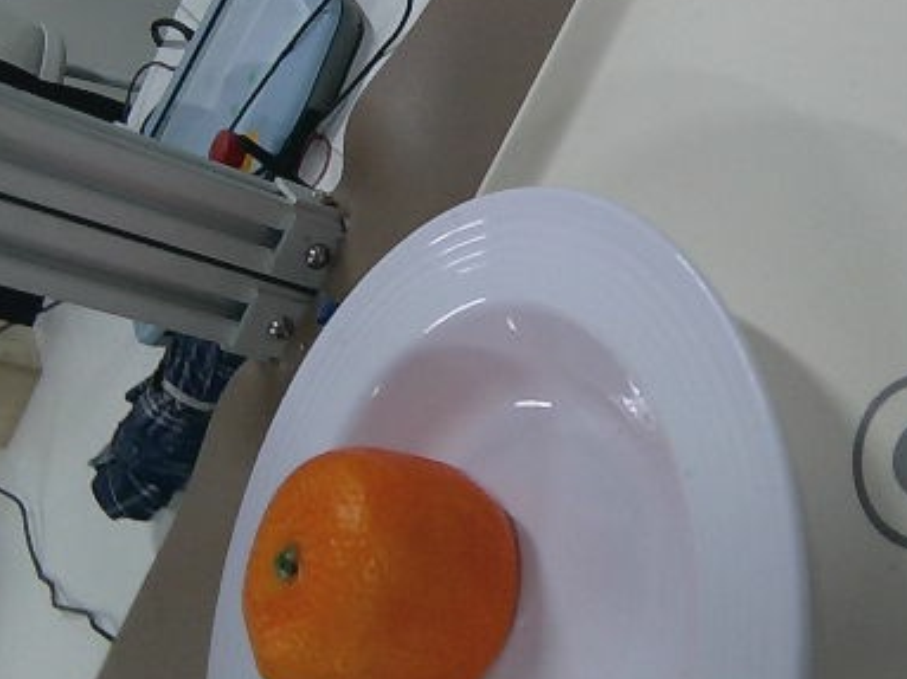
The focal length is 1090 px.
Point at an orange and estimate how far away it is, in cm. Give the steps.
Pixel: (384, 557)
Edge pixels: (250, 559), (515, 612)
Size in pixels = √((515 − 250)² + (612 − 559)²) = 270 px
Real size ≈ 7.3 cm
Distance = focal length × real size ÷ size in pixels = 1090 × 7.3 ÷ 270 = 29.5 cm
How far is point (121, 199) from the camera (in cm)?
38.9
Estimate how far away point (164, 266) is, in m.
0.403
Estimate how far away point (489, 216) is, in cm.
29.7
